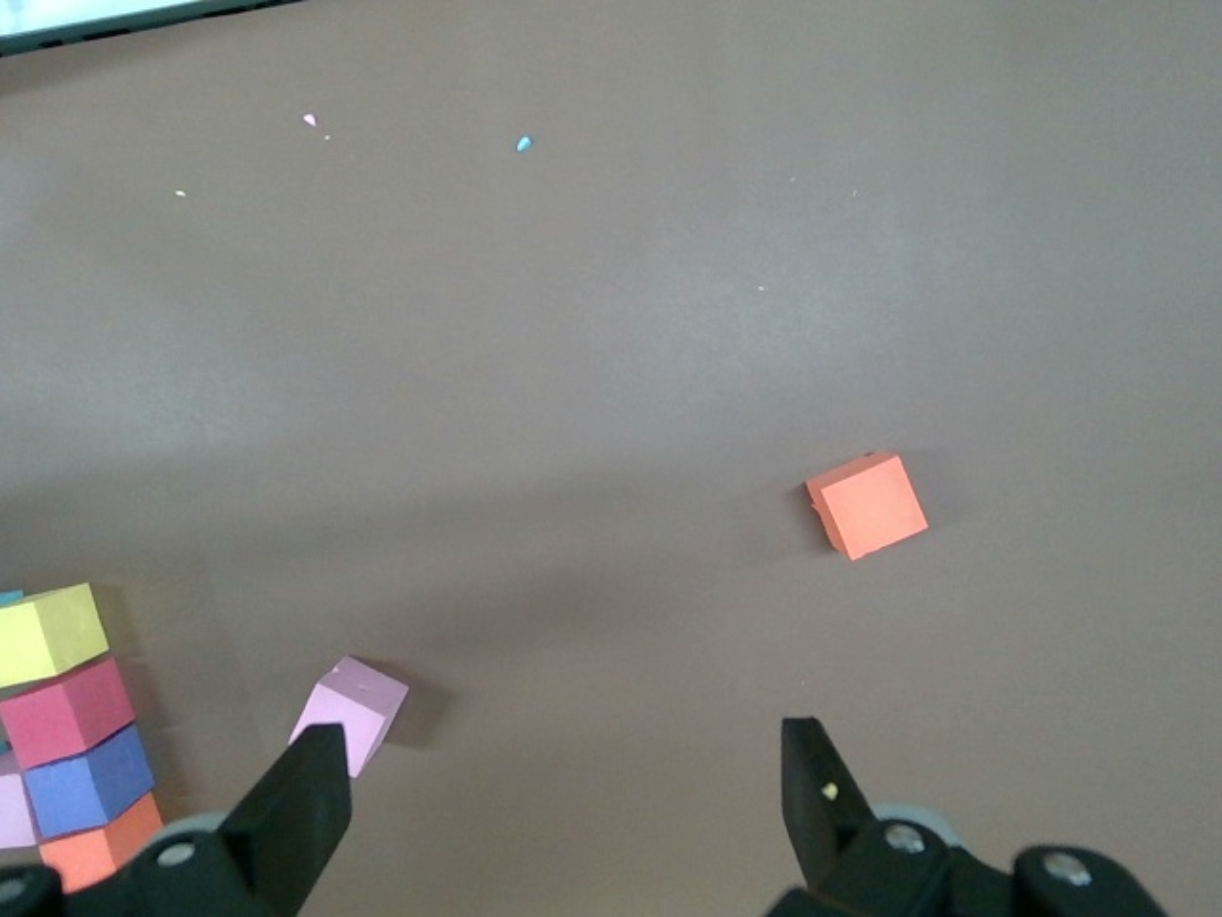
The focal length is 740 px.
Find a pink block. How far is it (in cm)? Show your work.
Location: (354, 696)
Edges: (310, 695), (384, 734)
Size in the image = √((384 − 310)² + (734 − 695)²) = 84 px
Real size ≈ 6.6 cm
Depth = focal length × real size / size in the image = 740 × 6.6 / 84 = 58.1 cm
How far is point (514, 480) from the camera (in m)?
0.62
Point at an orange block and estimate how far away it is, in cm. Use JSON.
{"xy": [863, 497], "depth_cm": 54.1}
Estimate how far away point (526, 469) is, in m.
0.61
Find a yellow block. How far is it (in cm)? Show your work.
Location: (52, 631)
Edges: (36, 595), (56, 674)
Size in the image = √((56 − 36)² + (674 − 595)²) = 81 px
Real size ≈ 6.7 cm
Depth = focal length × real size / size in the image = 740 × 6.7 / 81 = 61.2 cm
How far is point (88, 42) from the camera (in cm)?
60.1
